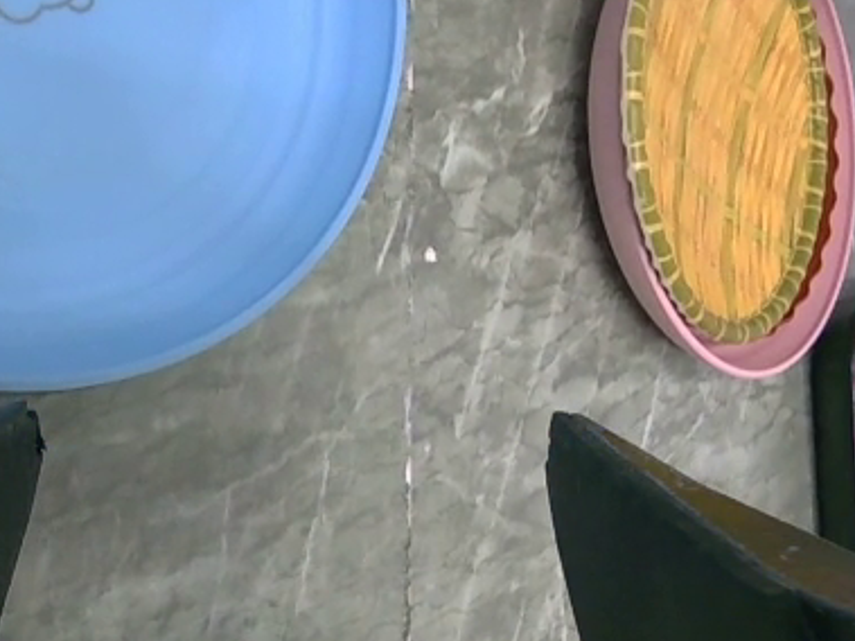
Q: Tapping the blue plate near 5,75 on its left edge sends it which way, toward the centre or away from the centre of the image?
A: Toward the centre.
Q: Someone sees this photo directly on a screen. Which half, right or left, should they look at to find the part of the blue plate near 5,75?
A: Left.
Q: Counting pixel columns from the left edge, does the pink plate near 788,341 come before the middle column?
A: No.
